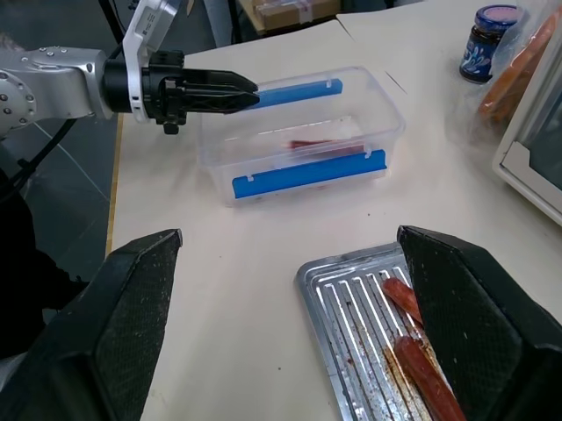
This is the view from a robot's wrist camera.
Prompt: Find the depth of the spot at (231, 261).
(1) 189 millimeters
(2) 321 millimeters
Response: 2

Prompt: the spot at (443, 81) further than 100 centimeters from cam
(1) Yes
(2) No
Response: 2

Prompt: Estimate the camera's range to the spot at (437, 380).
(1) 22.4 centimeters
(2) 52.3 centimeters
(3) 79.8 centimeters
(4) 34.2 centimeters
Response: 1

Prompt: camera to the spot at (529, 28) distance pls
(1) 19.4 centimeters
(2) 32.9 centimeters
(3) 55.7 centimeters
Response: 2

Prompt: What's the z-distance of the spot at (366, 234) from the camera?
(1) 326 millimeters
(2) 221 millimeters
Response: 1

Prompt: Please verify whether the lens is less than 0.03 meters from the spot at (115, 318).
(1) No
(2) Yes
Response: 1

